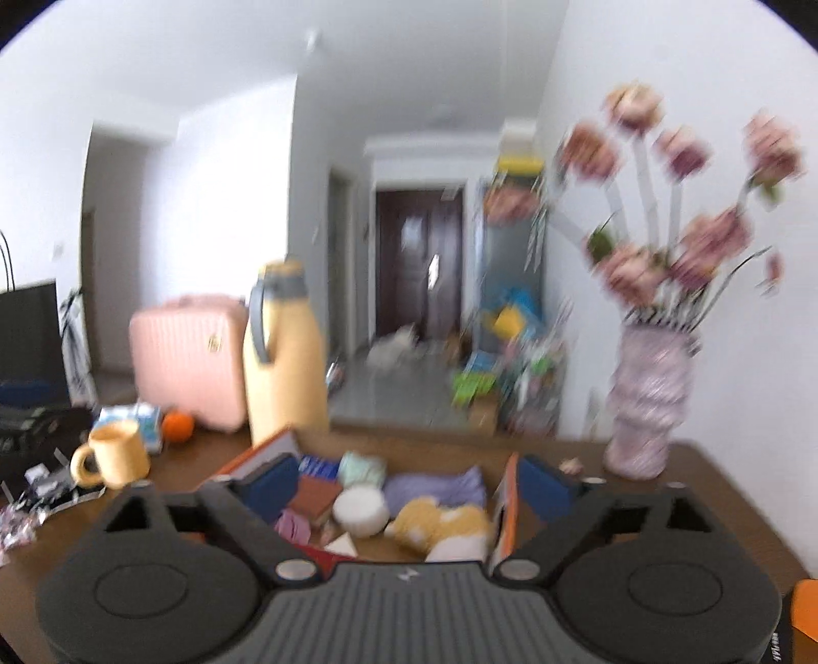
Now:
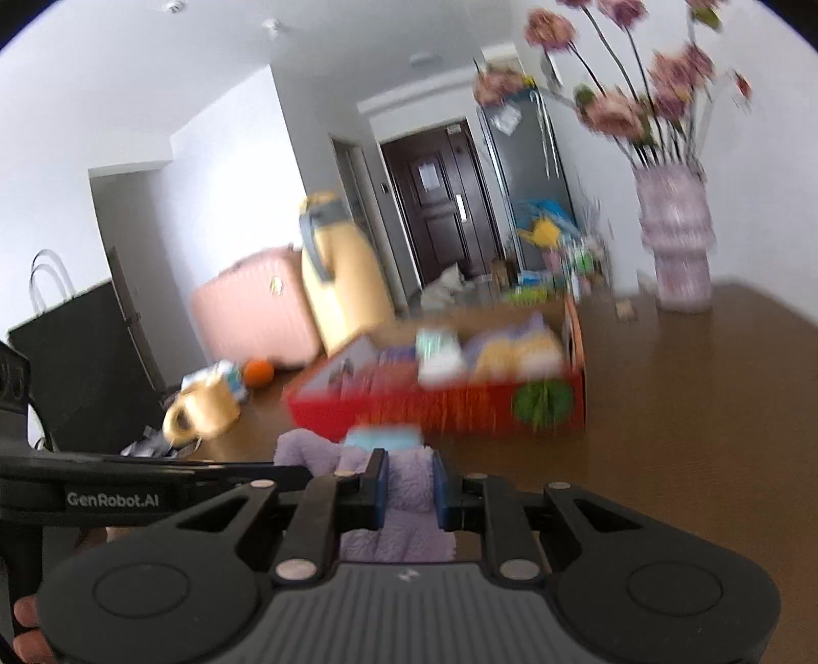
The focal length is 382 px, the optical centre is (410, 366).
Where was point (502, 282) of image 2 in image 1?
[453, 354]
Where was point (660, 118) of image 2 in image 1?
[673, 282]
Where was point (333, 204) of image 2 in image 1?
[294, 278]
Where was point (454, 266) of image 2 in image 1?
[410, 327]
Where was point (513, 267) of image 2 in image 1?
[466, 347]
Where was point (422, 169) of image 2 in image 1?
[408, 225]
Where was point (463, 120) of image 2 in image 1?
[462, 185]
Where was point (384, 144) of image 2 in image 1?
[379, 191]
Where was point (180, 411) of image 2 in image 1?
[89, 456]
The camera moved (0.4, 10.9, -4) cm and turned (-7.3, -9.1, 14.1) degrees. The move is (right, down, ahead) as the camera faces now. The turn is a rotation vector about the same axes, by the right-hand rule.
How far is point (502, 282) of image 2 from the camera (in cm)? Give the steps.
In image 1: (453, 354)
Lens distortion: small
Without the rotation = (453, 354) rotated by (7.3, 9.1, -14.1) degrees = (506, 286)
Parallax in x = 506 - 502 = 4 px, too small to triangulate
Depth ≈ 403.7 cm
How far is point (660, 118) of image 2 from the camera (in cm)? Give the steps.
In image 1: (673, 282)
Lens distortion: too large to triangulate
Depth ≈ 36.1 cm
